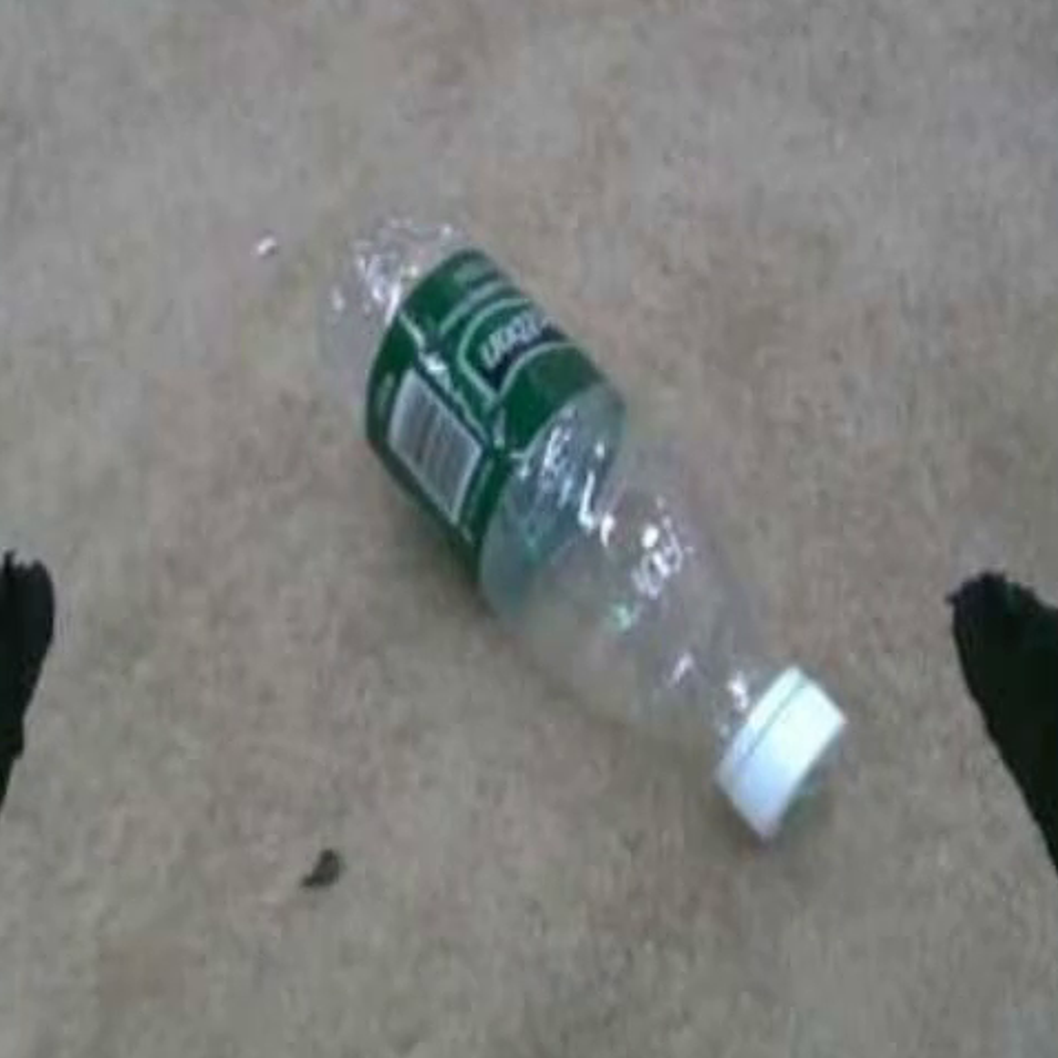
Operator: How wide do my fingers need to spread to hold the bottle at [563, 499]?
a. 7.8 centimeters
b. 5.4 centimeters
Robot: b. 5.4 centimeters
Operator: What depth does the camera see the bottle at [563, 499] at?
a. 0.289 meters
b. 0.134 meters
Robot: a. 0.289 meters
